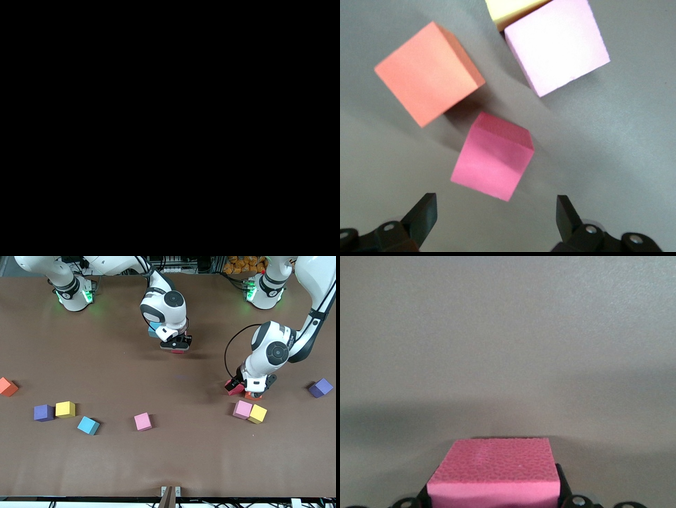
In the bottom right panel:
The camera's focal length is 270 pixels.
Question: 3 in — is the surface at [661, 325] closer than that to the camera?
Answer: No.

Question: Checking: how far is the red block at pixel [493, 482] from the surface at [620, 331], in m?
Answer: Roughly 0.126 m.

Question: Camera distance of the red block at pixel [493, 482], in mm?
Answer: Roughly 116 mm.

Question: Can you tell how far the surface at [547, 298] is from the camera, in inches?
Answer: Roughly 6.9 in.

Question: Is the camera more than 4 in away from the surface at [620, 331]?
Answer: Yes.

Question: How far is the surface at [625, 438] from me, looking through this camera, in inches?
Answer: Roughly 7.2 in.

